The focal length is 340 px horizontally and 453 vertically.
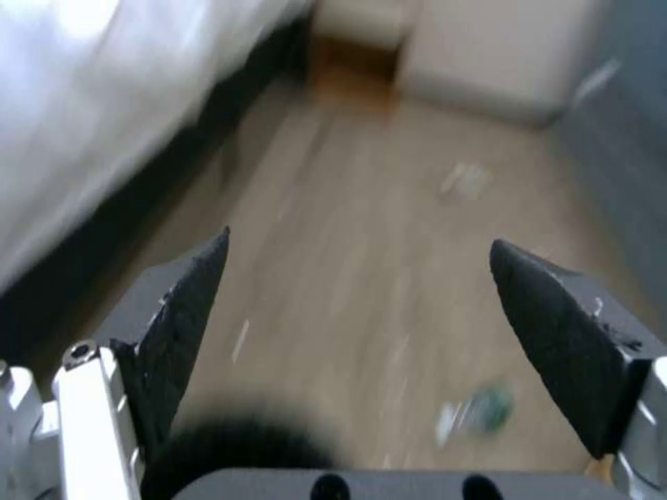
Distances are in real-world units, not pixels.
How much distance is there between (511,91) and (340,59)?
895 mm

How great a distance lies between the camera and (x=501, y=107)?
5.413 feet

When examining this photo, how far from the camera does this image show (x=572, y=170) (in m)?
1.376

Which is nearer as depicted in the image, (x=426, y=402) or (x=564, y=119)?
(x=426, y=402)

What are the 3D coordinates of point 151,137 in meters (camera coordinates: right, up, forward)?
(-0.279, 0.128, 0.524)

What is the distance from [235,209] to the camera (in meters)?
0.910

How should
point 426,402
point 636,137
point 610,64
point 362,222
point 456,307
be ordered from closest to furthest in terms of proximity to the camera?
point 426,402, point 456,307, point 362,222, point 636,137, point 610,64

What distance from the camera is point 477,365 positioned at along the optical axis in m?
0.743

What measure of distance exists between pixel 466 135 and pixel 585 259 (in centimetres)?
57.3

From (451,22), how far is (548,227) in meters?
0.956

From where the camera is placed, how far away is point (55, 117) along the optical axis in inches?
13.89

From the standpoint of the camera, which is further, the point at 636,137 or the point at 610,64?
the point at 610,64

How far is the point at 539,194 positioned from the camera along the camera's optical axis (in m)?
1.220

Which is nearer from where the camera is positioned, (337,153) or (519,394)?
(519,394)

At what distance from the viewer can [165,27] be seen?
463 millimetres

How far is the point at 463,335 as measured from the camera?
0.786 meters

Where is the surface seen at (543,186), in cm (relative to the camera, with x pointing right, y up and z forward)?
(80.1, 17.2, 125.9)

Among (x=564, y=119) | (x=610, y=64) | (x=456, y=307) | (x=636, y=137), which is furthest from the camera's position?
(x=564, y=119)

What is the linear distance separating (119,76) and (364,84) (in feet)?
4.112

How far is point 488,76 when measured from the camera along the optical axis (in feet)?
5.614

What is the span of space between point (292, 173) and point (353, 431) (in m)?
0.627

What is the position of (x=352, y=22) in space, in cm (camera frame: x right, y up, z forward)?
(9.5, 73.4, 146.6)

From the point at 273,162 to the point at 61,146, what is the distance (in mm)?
712
